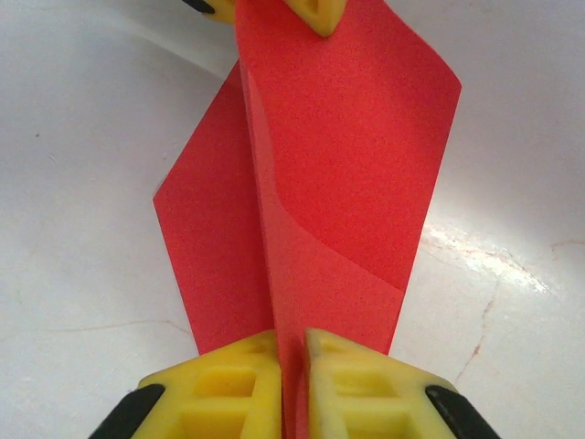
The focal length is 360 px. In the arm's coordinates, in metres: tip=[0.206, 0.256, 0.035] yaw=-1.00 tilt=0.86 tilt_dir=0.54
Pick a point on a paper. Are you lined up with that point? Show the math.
Paper: at (350, 110)
Spot straight below the gripper: (292, 352)
Error right in the picture: about 0.024 m
Error up in the picture: about 0.094 m
Picture right, in the arm's axes = (cos(yaw), sin(yaw)) = (cos(-1.00), sin(-1.00)) = (0.540, -0.841)
Picture up, in the arm's axes = (-sin(yaw), cos(yaw)) = (0.841, 0.540)
Move = error right * picture right + error up * picture up = 0.024 * (0.540, -0.841) + 0.094 * (0.841, 0.540) = (0.092, 0.031) m
Target = tip + move = (0.206, 0.256) + (0.092, 0.031) = (0.298, 0.287) m
Distance to move = sqrt(0.092^2 + 0.031^2) = 0.097 m
Lined up (within 0.02 m)? 0.097 >= 0.02, so no
